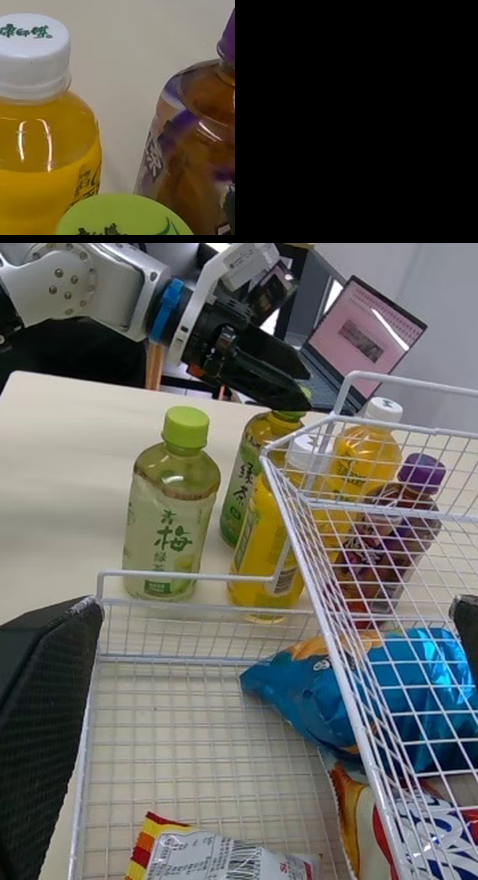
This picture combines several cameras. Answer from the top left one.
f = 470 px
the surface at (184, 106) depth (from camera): 20.0cm
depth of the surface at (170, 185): 21.5cm
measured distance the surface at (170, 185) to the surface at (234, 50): 6.4cm
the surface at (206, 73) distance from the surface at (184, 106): 1.7cm
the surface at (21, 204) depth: 15.8cm
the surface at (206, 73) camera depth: 20.5cm
